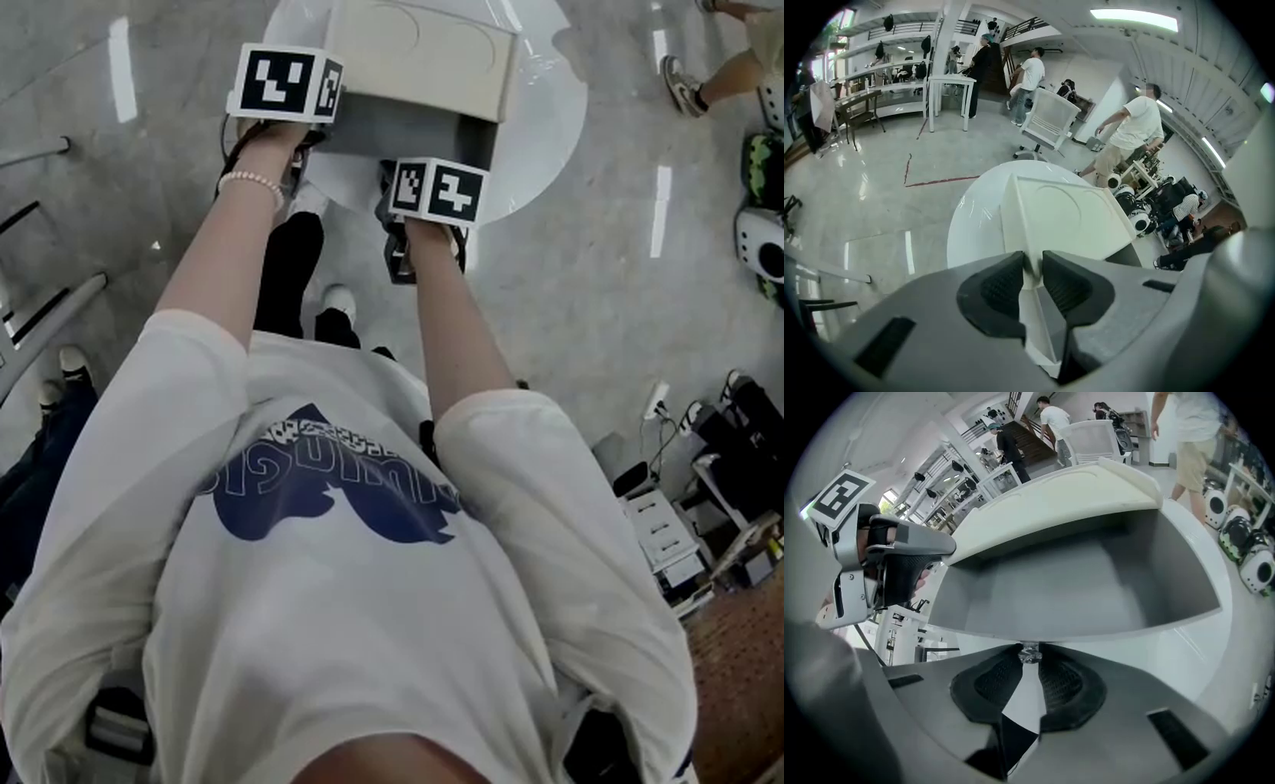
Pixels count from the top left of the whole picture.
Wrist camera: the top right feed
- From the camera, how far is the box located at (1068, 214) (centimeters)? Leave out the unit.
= 14.2
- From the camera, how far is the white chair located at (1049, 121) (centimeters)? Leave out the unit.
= 112.8
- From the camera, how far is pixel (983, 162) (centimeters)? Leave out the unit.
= 130.0
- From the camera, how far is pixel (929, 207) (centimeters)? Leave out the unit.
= 78.1
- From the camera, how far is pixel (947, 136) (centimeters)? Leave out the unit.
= 135.9
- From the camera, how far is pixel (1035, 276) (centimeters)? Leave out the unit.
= 9.6
